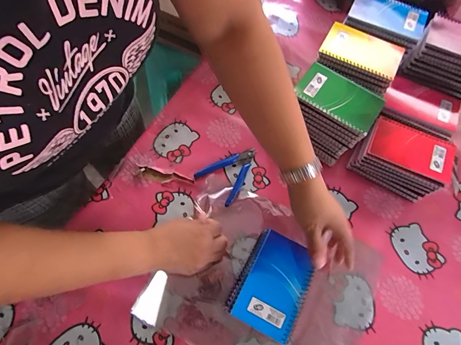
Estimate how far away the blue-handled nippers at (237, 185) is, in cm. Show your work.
Edges: (194, 177), (254, 150)
Real size ≈ 12.2 cm
Apparent size = sqrt((254 - 194)^2 + (177 - 150)^2) = 66 px
Focal length ≈ 290 px
Distance from the camera = focal length * real size / apparent size = 290 * 12.2 / 66 = 53.6 cm
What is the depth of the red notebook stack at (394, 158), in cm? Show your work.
Edges: (361, 142), (450, 182)
Real size ≈ 17.5 cm
Apparent size = sqrt((450 - 361)^2 + (182 - 142)^2) = 98 px
Distance from the camera = focal length * real size / apparent size = 290 * 17.5 / 98 = 51.8 cm
